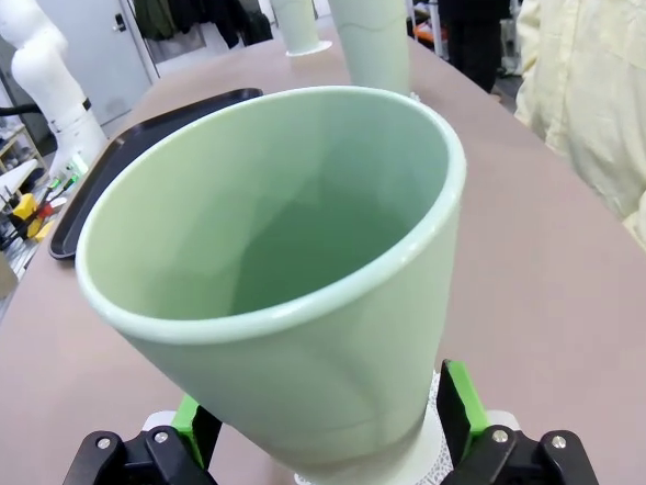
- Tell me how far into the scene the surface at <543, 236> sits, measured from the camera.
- Approx. 10.2 in.
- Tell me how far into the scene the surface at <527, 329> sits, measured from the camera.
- Approx. 8.2 in.
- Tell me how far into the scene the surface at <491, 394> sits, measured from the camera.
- Approx. 7.4 in.
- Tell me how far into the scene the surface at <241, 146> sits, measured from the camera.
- Approx. 4.2 in.
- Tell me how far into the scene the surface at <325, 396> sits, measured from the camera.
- Approx. 2.7 in.
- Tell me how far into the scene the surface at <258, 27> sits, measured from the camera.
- Approx. 138.9 in.
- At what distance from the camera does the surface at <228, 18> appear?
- Approx. 130.7 in.
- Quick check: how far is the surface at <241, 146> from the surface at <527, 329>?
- Approx. 7.5 in.
